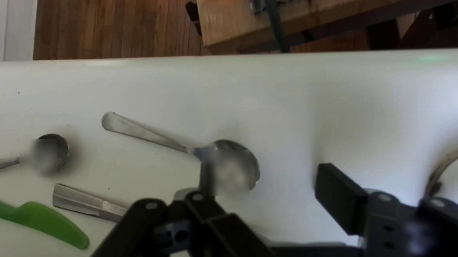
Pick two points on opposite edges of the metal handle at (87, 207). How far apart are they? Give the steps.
Actual size: about 1.6 cm
Endpoints: (86, 214), (91, 195)
Size in pixels = sqrt((91 - 86)^2 + (214 - 195)^2) = 20 px
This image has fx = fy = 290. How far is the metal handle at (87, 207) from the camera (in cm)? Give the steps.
Distance from the camera = focal length * actual size / size in pixels = 290 * 1.6 / 20 = 23.2 cm
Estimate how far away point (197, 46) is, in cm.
125.6
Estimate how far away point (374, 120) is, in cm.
16.0
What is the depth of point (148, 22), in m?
1.361
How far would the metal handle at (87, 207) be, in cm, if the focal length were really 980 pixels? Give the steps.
Distance from the camera = focal length * actual size / size in pixels = 980 * 1.6 / 20 = 78.4 cm
